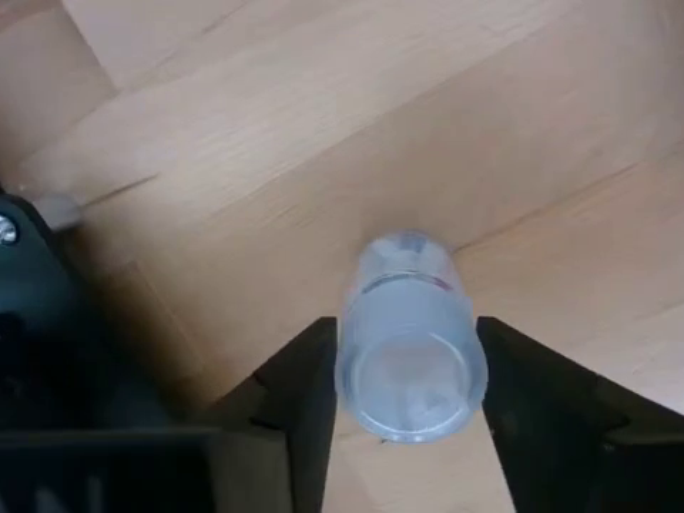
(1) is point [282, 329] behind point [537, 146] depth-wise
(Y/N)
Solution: Y
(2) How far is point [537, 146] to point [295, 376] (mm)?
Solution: 103 mm
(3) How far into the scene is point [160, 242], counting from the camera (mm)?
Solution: 168 mm
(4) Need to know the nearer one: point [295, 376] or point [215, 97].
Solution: point [295, 376]
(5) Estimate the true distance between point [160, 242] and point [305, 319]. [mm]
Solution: 59 mm
